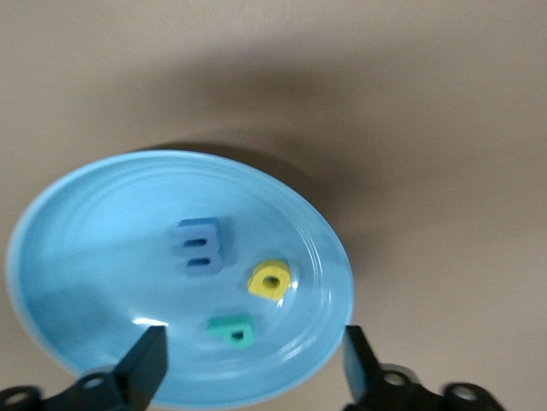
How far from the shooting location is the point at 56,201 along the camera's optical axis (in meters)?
0.172

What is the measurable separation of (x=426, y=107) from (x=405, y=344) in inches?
7.01

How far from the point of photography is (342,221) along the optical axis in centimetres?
20.6

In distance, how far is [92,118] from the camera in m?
0.174

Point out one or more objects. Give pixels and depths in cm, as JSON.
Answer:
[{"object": "blue plate", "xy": [72, 256], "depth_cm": 20.0}]

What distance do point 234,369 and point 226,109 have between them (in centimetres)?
18.2

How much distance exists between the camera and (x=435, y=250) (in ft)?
0.718

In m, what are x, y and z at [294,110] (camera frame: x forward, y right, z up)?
(0.175, 0.011, 0.049)

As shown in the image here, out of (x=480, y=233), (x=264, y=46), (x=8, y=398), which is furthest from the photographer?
(x=480, y=233)

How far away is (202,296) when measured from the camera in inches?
8.70

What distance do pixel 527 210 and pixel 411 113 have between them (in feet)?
0.338

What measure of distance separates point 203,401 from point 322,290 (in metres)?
0.120

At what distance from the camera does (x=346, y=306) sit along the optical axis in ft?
0.659

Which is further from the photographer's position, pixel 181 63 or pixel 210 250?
pixel 210 250

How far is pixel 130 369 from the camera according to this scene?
11.7 cm

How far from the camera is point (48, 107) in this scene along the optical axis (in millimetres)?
171

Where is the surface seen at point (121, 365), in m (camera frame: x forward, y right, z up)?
(0.118, -0.053, -0.056)

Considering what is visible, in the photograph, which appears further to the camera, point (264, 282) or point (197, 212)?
point (264, 282)
